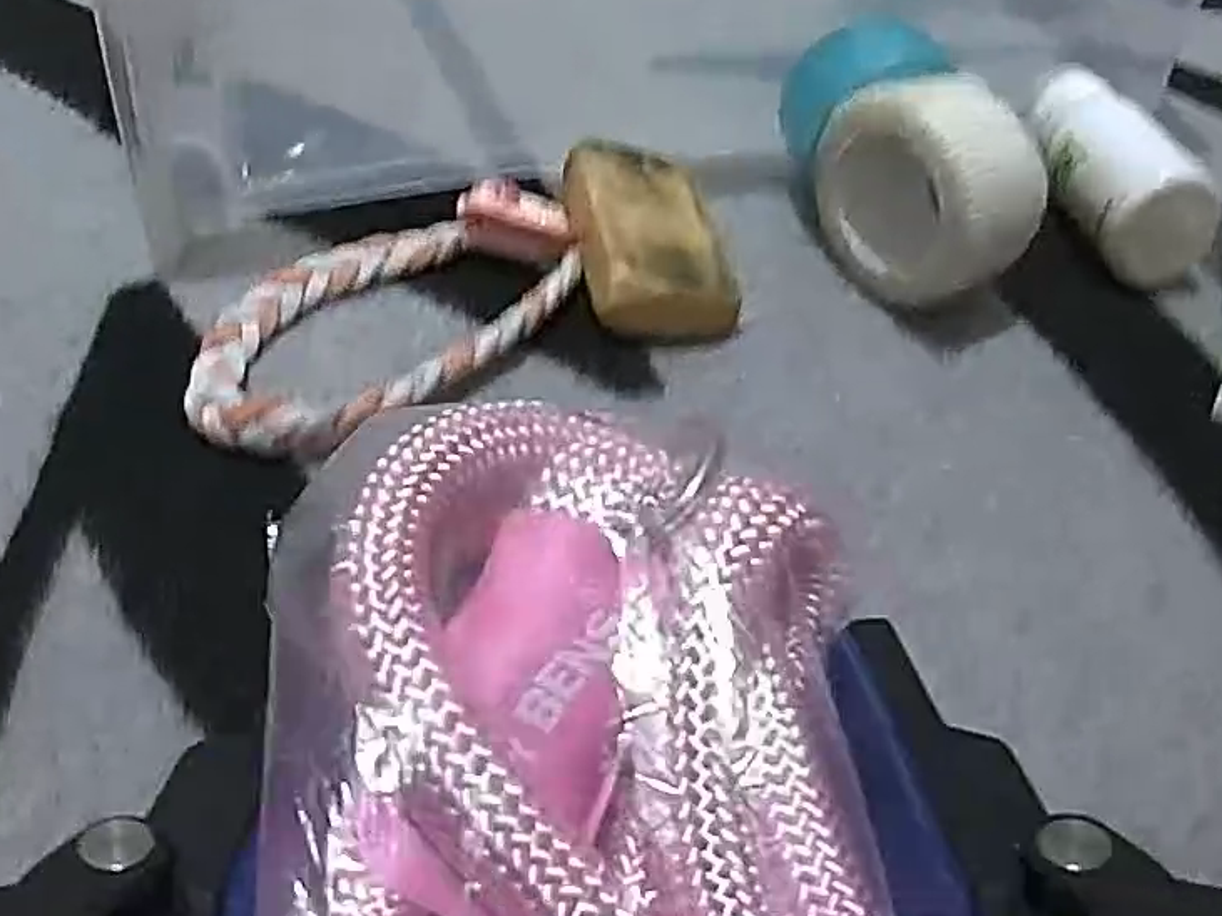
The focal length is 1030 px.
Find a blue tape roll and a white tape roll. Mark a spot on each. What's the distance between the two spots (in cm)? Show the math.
Blue tape roll: pixel (881, 49), depth: about 18.3 cm
White tape roll: pixel (928, 178), depth: about 16.8 cm
Offset across the image: about 2.9 cm
Depth offset = 18.3 - 16.8 = 1.5 cm
Total distance = sqrt(offset across the image^2 + depth offset^2) = sqrt(2.9^2 + 1.5^2) = 3.3 cm
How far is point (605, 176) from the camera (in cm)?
18.2
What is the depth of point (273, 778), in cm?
8.8
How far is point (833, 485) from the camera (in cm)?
15.5
